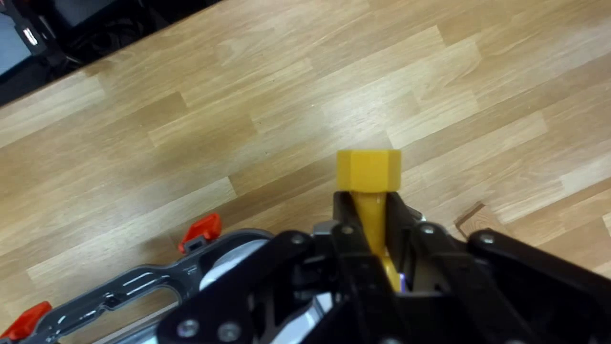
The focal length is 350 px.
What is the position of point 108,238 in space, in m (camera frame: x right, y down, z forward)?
(-0.228, 0.075, 0.406)

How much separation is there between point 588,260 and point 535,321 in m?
0.42

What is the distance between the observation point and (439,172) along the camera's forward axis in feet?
1.33

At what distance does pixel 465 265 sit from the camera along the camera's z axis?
0.10 metres

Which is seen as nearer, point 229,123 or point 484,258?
point 484,258

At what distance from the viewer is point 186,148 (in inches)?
15.68

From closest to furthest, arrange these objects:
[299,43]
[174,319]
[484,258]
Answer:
1. [174,319]
2. [484,258]
3. [299,43]

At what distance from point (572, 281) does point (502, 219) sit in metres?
0.35

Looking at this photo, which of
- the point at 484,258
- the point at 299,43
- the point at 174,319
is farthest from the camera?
the point at 299,43

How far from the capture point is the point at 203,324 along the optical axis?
3.28 inches

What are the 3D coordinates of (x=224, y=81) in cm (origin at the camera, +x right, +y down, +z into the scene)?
(-9.1, -10.3, 39.2)

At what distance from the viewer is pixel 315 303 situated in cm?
26.1

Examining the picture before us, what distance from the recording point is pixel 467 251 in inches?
4.73

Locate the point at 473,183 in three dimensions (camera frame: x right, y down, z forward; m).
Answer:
(0.196, 0.011, 0.409)

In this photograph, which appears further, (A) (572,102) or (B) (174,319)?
(A) (572,102)

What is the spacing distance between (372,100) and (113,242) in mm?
340

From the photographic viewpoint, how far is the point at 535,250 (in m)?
0.12

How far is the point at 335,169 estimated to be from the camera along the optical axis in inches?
15.93

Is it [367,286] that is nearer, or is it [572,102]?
[367,286]

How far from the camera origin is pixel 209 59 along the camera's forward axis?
389mm

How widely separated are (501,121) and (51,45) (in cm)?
49.2

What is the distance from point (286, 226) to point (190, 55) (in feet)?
0.72

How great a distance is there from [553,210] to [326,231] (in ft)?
1.32
